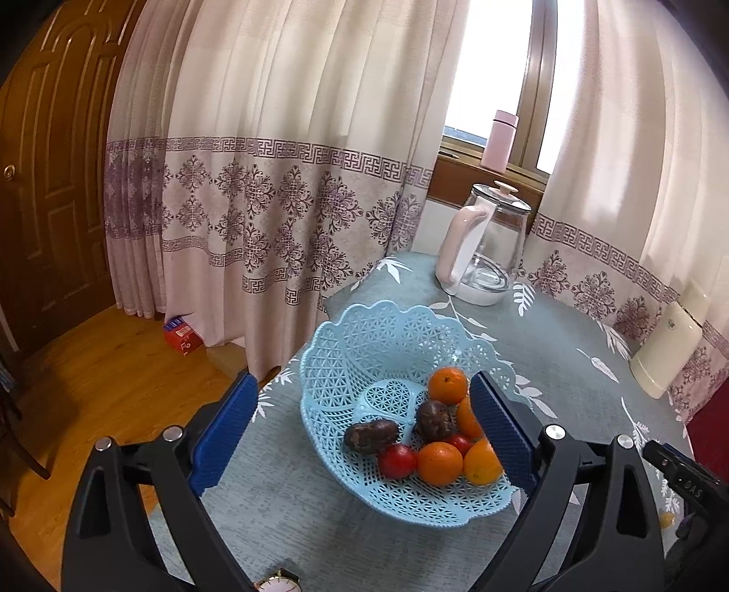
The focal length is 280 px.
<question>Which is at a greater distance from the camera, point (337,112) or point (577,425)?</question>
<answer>Point (337,112).</answer>
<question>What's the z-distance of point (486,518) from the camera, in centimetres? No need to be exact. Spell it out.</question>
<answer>Sixteen centimetres.</answer>
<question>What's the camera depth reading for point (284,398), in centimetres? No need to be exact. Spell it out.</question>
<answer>Twenty-three centimetres.</answer>
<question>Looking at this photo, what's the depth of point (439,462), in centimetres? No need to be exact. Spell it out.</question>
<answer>Eighteen centimetres.</answer>
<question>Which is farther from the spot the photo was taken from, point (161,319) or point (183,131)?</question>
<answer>Point (161,319).</answer>
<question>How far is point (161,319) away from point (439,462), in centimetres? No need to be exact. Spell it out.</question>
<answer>One hundred fifty-one centimetres.</answer>
